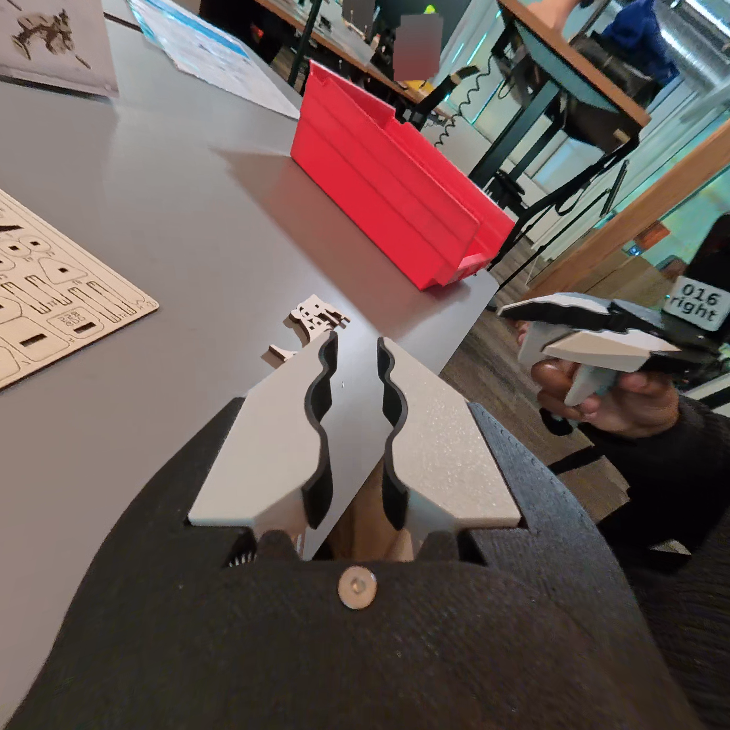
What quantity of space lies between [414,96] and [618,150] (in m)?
2.43

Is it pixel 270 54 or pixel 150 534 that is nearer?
pixel 150 534

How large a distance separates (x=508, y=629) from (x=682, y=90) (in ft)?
20.95

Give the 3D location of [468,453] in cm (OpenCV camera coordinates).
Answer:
(2.5, 2.2, 7.8)

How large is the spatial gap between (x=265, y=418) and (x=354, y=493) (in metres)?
0.12

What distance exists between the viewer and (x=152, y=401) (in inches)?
6.15

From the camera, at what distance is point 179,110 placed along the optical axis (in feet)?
1.16

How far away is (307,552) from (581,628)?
13.1cm

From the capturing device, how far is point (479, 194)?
0.51 meters

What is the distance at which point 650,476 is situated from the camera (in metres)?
0.31

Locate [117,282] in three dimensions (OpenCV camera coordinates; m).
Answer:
(-0.142, -0.046, 0.183)

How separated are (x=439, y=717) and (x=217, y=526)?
4.6 cm

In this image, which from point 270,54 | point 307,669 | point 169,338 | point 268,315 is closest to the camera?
point 307,669

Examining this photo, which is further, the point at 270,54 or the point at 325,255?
the point at 270,54

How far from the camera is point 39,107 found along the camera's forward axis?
0.24m

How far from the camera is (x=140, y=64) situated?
36.8cm

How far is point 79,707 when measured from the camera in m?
0.04

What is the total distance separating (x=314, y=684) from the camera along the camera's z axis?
4.0cm

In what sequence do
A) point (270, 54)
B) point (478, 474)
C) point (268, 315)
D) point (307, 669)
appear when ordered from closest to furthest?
1. point (307, 669)
2. point (478, 474)
3. point (268, 315)
4. point (270, 54)

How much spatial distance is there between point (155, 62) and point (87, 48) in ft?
0.57

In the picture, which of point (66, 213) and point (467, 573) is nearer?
point (467, 573)

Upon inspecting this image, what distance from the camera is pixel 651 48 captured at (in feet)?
4.01

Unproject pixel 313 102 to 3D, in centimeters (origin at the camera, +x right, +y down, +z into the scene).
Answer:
(-6.3, -31.5, 39.1)
